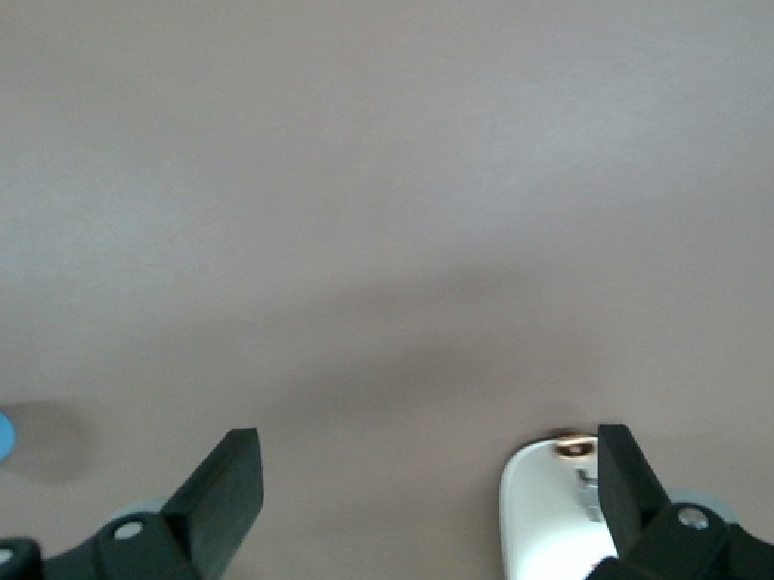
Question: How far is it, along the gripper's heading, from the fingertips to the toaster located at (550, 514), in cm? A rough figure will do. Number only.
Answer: 25

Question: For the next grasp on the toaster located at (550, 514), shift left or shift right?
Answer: right

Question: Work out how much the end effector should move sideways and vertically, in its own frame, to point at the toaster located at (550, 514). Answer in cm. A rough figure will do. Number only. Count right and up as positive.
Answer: (8, -19)

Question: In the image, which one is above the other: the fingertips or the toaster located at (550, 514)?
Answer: the fingertips

